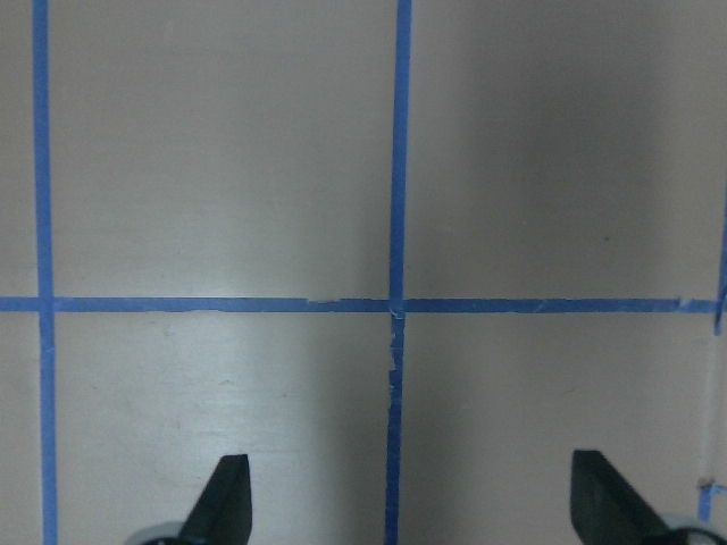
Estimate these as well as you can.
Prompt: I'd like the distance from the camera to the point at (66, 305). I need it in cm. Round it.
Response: 34 cm.

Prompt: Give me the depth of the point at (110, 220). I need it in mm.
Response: 338 mm.

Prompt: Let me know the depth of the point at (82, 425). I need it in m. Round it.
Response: 0.35 m.

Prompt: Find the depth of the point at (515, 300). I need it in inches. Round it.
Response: 15 in.

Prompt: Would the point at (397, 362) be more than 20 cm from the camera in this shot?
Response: Yes.

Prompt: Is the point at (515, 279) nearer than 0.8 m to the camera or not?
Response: Yes.

